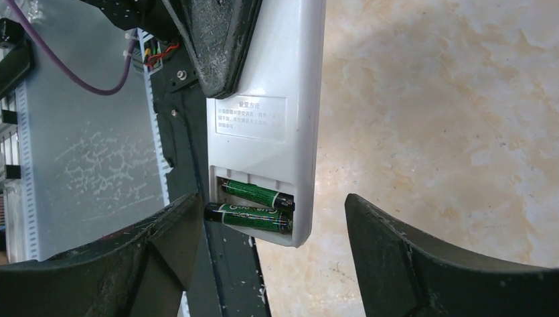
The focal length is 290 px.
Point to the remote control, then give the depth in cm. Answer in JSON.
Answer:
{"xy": [276, 72], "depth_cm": 11.1}

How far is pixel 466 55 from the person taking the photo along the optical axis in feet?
0.860

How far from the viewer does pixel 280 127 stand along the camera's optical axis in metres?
0.116

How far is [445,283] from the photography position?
0.202 ft

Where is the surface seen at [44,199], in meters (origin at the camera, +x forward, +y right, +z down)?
(0.549, -0.452, 0.078)

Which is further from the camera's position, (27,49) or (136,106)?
(27,49)

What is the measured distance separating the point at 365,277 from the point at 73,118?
0.596 meters

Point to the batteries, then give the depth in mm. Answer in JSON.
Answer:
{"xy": [258, 194], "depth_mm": 131}

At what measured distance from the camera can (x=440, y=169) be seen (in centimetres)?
26.5

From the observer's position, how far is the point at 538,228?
0.759ft

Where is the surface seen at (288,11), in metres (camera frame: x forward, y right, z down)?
(0.103, 0.003, -0.053)

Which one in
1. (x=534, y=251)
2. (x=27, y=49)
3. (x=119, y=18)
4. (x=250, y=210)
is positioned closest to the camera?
(x=250, y=210)

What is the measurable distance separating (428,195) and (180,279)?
0.235 meters

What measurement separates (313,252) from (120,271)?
26.3 centimetres

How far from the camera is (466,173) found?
0.256 meters

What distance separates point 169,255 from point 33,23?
0.782 meters

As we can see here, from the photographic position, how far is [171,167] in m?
0.406

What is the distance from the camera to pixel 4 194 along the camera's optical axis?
24.43 inches

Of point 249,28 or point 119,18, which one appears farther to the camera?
point 119,18
